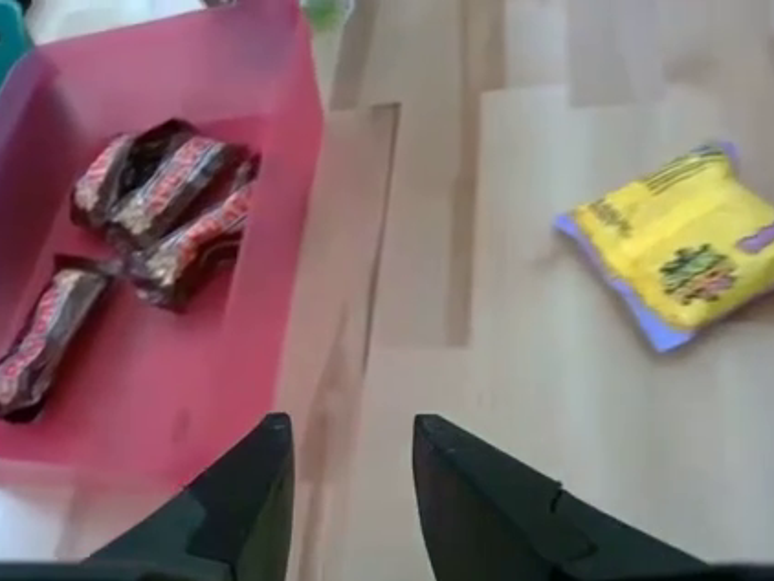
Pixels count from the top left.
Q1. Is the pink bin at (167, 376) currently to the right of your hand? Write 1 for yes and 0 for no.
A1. 0

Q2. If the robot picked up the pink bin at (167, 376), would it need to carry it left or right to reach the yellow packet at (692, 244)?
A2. Right.

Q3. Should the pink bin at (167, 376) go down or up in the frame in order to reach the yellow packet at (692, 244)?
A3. Up.

